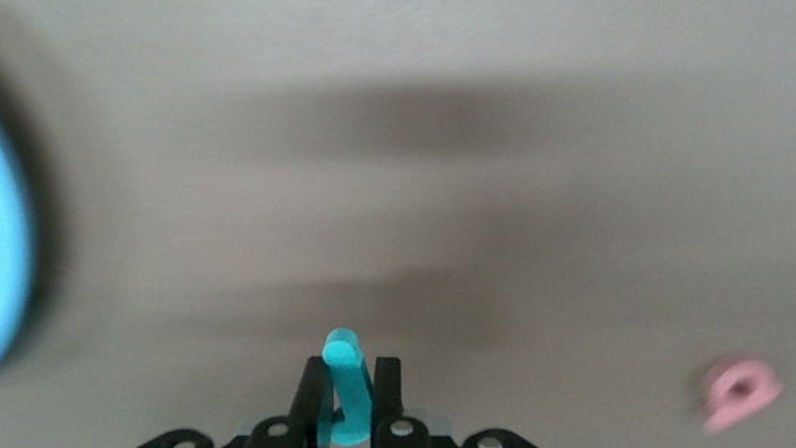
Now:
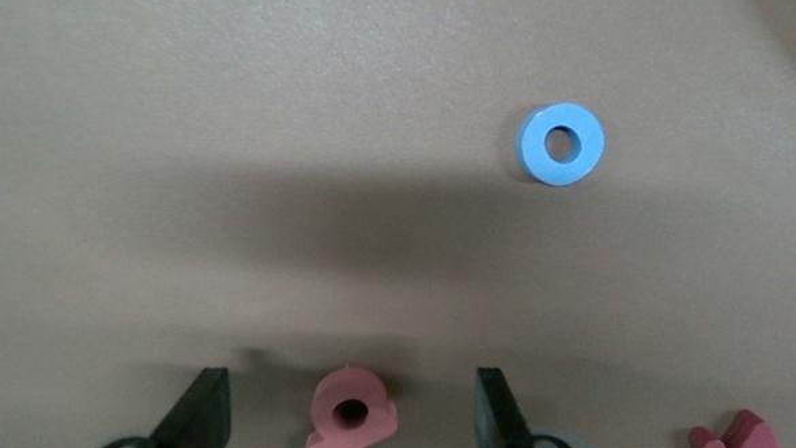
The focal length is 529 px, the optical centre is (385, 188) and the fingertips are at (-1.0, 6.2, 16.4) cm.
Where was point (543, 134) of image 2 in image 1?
out of view
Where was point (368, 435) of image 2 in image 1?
[756, 402]
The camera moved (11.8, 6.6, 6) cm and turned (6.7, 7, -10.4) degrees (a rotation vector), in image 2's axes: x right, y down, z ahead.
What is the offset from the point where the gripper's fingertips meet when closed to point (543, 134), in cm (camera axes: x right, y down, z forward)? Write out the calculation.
Same point in image 1: out of view, so can't triangulate
Depth ≈ 15.8 cm
Right of the camera = (x - centre x) × depth / focal length = (543 - 385) × 15.8 / 529 = 4.7 cm
Down from the camera = (y - centre y) × depth / focal length = (134 - 188) × 15.8 / 529 = -1.6 cm
Offset = (right, down, depth) - fingertips = (4.7, -1.6, 15.8) - (-1.0, 6.2, 16.4) = (5.7, -7.8, -0.6) cm
Is that point where the fingertips would close? no
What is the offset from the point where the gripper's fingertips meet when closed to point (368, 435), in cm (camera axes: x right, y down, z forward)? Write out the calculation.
Same point in image 1: (756, 402)
Lens distortion: small
Without the rotation = (756, 402) rotated by (-6.7, -7, 10.4) degrees = (638, 518)
Disparity in x = 638 - 368 = 270 px
Pixels from centre = 638 - 385 = 253 px
Depth = (focal length × move right - pixels from centre × move ahead) / disparity = (529 × 11.8 - 253 × 6) / 270 = (6242.2 - 1518) / 270 = 4724.2 / 270 = 17.5 cm
Right of the camera = (x - centre x) × depth / focal length = (368 - 385) × 17.5 / 529 = -0.6 cm
Down from the camera = (y - centre y) × depth / focal length = (435 - 188) × 17.5 / 529 = 8.2 cm
Offset = (right, down, depth) - fingertips = (-0.6, 8.2, 17.5) - (-1.0, 6.2, 16.4) = (0.4, 2.0, 1.1) cm
Is that point where the fingertips would close? no
